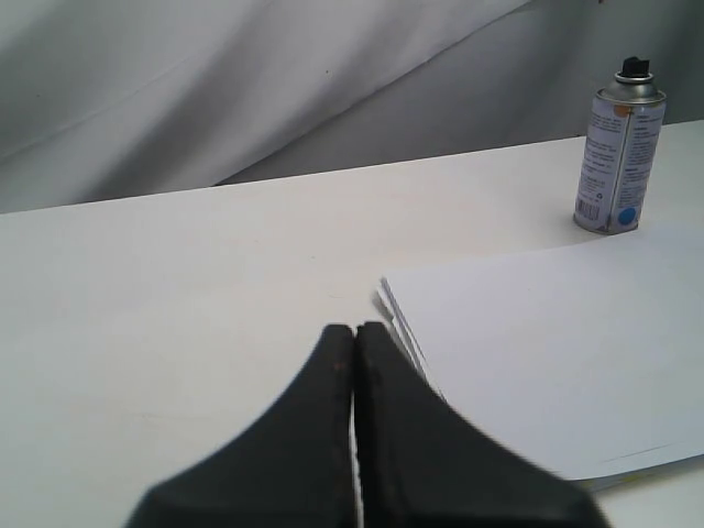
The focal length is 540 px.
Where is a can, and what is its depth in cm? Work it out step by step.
Position in the image: (619, 154)
Opposite edges: (602, 233), (638, 59)
Span in pixels = √((638 − 602)² + (233 − 59)²) = 178 px
Actual span ≈ 16.2 cm
Distance = focal length × actual span / span in pixels = 540 × 16.2 / 178 = 49.1 cm
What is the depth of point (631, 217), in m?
0.527
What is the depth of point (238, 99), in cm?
96.8
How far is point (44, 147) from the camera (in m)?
0.892
